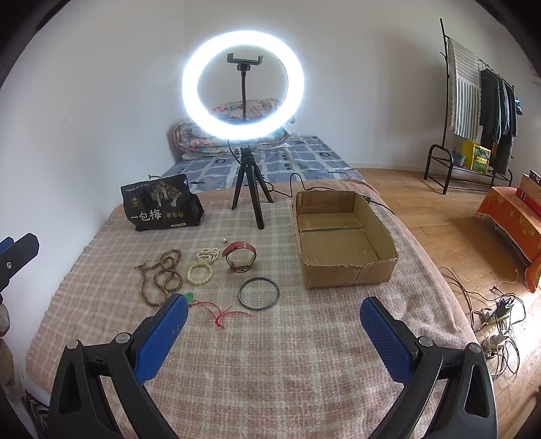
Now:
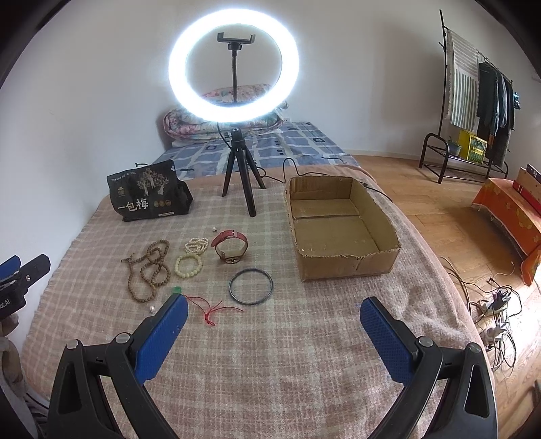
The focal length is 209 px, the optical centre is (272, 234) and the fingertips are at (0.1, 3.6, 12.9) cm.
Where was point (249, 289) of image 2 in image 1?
[257, 296]
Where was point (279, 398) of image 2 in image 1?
[282, 395]
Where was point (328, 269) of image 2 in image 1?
[330, 277]
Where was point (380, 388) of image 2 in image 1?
[377, 389]
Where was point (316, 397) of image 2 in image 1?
[317, 395]
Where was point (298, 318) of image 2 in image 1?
[301, 322]
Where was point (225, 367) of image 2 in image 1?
[232, 366]
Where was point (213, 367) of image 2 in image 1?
[222, 366]
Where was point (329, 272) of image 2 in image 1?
[331, 280]
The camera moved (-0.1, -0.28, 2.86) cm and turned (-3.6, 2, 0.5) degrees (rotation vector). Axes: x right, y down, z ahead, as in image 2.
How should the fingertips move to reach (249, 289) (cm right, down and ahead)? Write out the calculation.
Match in image 1: (257, 296)
Lens distortion: small
With the camera's turn undone = (257, 296) rotated by (3.6, -2, -0.5) degrees = (250, 282)
Parallax in y = 282 - 289 = -7 px, too small to triangulate
Depth by eye ~ 32.0 cm
Right of the camera ~ -3.6 cm
Down from the camera ~ 8.7 cm
Offset = (right, down, depth) - fingertips = (-3.6, 8.7, 32.0) - (0.1, 3.6, 12.9) = (-3.7, 5.1, 19.1) cm
Is that point where the fingertips would close? no
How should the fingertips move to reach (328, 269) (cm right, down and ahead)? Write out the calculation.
Match in image 1: (330, 277)
Lens distortion: small
With the camera's turn undone = (330, 277) rotated by (3.6, -2, -0.5) degrees = (322, 263)
Parallax in x = 322 - 328 = -6 px, too small to triangulate
Depth by eye ~ 29.1 cm
Right of the camera ~ 8.1 cm
Down from the camera ~ 5.0 cm
Offset = (right, down, depth) - fingertips = (8.1, 5.0, 29.1) - (0.1, 3.6, 12.9) = (8.0, 1.4, 16.2) cm
Is that point where the fingertips would close? no
